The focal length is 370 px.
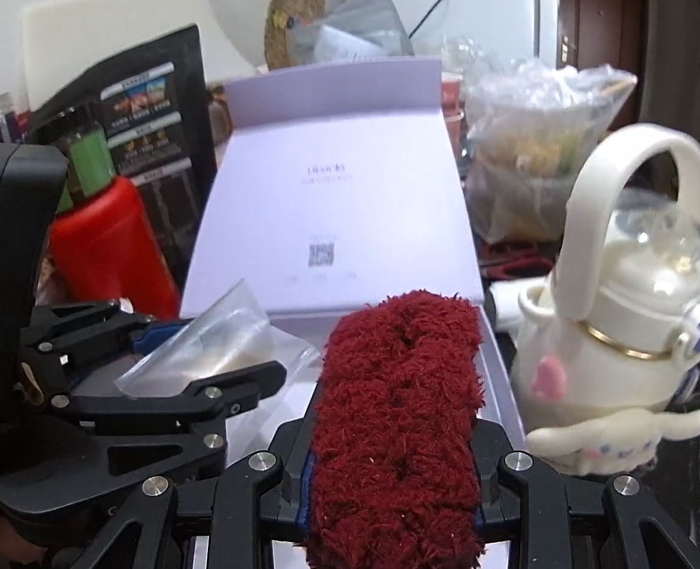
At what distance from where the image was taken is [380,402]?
3.38 inches

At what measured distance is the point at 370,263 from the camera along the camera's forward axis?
256 mm

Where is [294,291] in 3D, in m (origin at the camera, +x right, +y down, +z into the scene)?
(-0.039, 0.005, 0.254)

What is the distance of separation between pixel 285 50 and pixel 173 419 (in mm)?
581

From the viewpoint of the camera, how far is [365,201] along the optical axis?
284 millimetres

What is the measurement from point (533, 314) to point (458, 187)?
15.9 centimetres

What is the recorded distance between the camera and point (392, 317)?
105 mm

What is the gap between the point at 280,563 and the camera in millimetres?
164

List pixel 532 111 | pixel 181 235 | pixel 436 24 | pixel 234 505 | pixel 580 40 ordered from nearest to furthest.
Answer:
1. pixel 234 505
2. pixel 532 111
3. pixel 181 235
4. pixel 436 24
5. pixel 580 40

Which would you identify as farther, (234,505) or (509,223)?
(509,223)

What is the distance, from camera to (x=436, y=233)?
0.261 meters

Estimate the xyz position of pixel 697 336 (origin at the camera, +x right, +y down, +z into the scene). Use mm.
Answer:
(128, 19, 89)

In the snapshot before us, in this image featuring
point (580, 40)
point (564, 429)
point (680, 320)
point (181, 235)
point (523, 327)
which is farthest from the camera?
point (580, 40)

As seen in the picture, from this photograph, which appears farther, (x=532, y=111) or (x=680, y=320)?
(x=532, y=111)

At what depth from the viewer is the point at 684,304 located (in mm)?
95

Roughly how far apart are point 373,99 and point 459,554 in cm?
36.6

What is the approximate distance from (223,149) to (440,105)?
234mm

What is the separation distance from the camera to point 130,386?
0.138 m

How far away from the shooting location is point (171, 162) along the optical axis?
1.056 ft

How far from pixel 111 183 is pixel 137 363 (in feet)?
0.630

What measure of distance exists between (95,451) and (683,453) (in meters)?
0.333

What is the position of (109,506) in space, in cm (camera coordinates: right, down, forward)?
(-6.9, 5.9, 7.1)

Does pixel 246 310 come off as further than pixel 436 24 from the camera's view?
No
